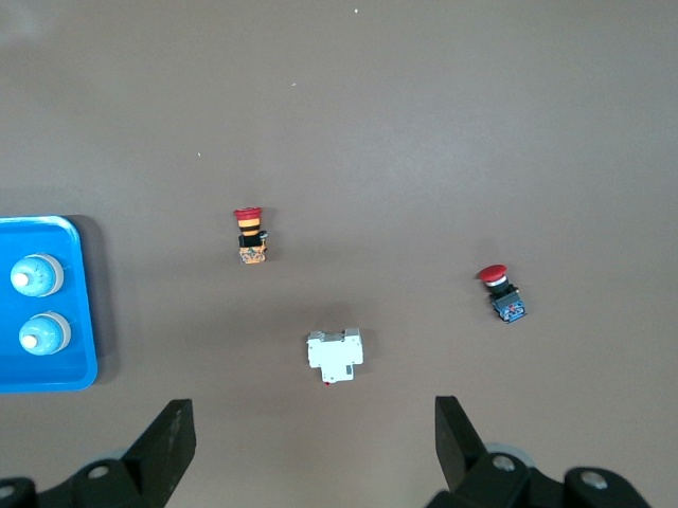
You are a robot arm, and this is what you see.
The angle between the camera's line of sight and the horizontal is 81°.
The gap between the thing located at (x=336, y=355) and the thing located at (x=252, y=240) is 13 centimeters.
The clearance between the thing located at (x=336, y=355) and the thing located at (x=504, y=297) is 19 centimeters.
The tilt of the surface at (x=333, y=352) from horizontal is 2°.
